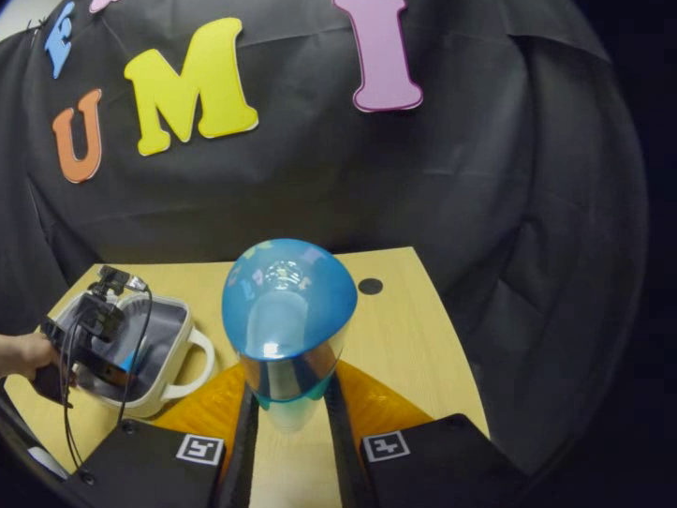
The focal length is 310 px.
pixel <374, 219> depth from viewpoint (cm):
71.0
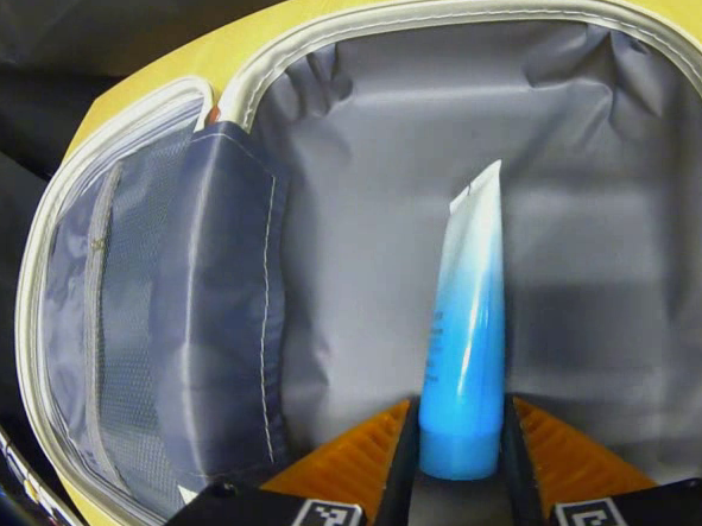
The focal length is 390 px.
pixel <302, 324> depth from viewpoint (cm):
16.5
